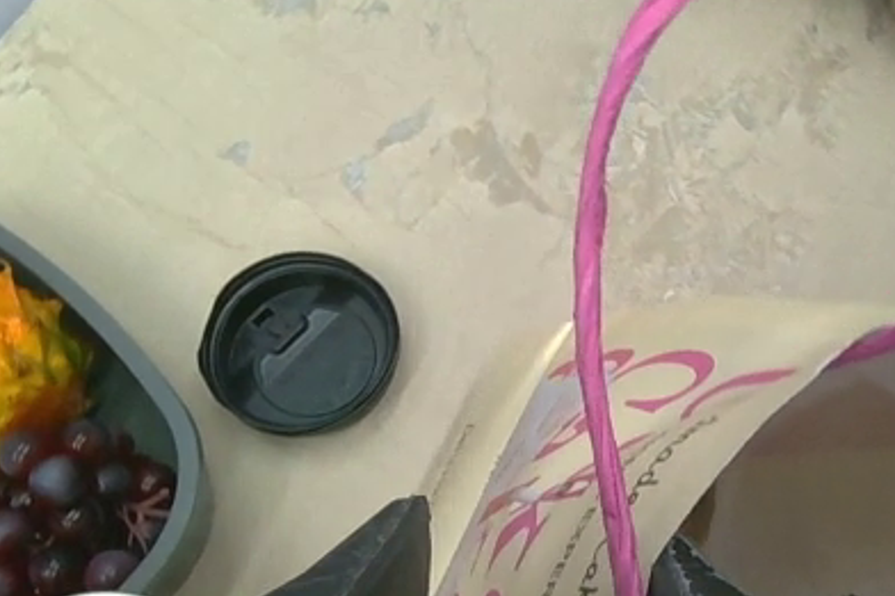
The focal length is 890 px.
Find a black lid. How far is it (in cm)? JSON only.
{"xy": [300, 343], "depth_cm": 43.1}
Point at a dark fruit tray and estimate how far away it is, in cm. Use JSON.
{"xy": [128, 407], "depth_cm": 41.5}
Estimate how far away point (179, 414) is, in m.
0.369
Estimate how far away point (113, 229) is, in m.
0.477
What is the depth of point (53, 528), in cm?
36.2
